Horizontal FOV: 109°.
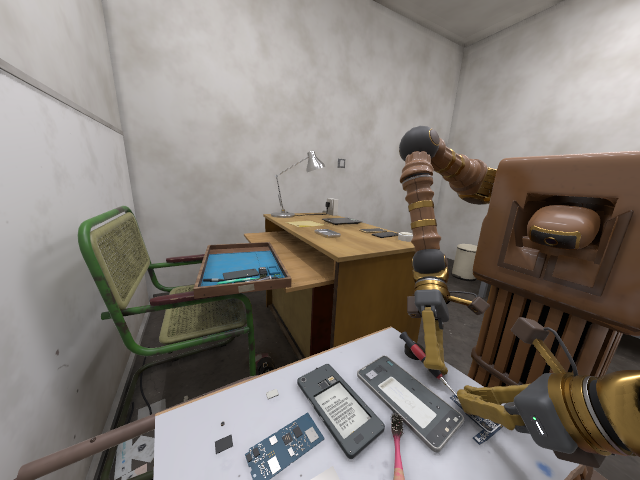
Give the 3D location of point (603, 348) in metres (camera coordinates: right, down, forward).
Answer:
(0.639, 0.244, 0.516)

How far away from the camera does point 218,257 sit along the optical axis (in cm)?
108.4

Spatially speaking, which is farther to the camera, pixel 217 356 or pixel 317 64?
pixel 317 64

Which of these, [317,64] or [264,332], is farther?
[317,64]

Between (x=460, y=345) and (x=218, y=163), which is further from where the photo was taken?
(x=218, y=163)

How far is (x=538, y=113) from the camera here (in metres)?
2.162

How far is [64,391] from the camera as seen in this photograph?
691 millimetres

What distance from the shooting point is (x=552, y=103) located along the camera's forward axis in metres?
2.073

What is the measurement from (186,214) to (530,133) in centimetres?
322.3

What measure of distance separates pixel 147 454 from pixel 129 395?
31.1cm

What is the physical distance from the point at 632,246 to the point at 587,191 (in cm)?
12.7

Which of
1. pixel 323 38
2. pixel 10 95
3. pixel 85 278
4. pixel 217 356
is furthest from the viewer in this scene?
pixel 323 38

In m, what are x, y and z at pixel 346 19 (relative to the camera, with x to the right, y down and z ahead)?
(0.230, -1.914, 1.990)

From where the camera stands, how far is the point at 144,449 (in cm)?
86.9

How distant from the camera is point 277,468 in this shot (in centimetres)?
26.5

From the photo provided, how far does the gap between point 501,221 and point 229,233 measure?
1.851 meters

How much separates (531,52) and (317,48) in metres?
2.044

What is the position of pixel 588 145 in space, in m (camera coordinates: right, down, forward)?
(2.230, -0.785, 1.904)

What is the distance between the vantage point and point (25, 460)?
531 mm

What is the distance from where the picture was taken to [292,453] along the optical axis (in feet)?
0.920

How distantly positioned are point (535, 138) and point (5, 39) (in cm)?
331.8

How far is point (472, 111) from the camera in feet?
8.741

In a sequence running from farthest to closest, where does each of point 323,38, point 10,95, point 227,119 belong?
point 323,38 > point 227,119 > point 10,95
